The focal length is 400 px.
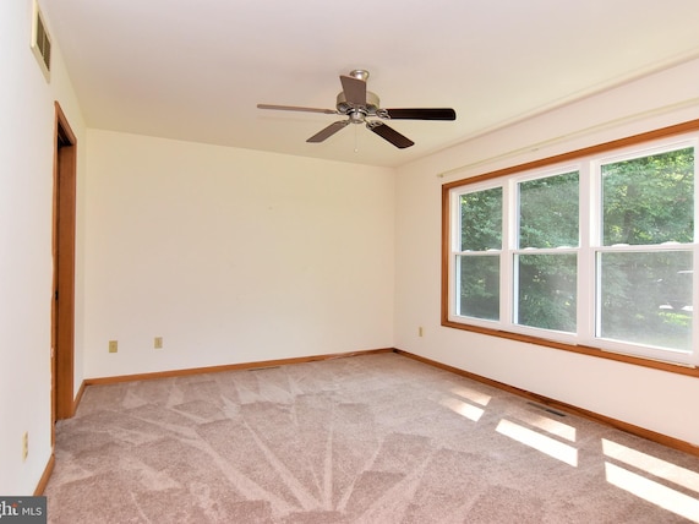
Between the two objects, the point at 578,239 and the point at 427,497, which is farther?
the point at 578,239

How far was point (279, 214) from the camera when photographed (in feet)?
15.9

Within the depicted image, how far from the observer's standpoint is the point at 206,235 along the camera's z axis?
446cm

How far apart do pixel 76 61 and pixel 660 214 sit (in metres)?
4.15

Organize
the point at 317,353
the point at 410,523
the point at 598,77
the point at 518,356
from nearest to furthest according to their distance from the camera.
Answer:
the point at 410,523, the point at 598,77, the point at 518,356, the point at 317,353

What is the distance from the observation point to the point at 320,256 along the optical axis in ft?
16.7

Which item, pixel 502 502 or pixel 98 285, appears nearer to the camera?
pixel 502 502

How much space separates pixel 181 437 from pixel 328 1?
9.33 feet

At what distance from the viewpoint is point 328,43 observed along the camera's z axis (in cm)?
239

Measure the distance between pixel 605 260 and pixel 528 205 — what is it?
0.91m

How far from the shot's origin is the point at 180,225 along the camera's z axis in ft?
14.2

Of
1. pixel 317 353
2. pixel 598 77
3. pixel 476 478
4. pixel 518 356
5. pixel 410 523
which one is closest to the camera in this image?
pixel 410 523

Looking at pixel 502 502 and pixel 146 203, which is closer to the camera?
pixel 502 502

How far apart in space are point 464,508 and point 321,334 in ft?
10.7

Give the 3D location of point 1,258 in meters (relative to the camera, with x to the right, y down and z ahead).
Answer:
(-1.32, -0.01, 1.52)

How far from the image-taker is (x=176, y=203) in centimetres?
432

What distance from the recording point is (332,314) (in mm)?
5147

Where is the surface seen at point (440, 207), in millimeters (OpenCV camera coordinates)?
(1089, -654, 4742)

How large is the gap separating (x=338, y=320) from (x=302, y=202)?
1583 mm

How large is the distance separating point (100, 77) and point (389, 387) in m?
3.52

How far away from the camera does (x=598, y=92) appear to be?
304 cm

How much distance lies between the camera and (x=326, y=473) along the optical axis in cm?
229

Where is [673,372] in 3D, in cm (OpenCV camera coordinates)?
(217, 74, 263)
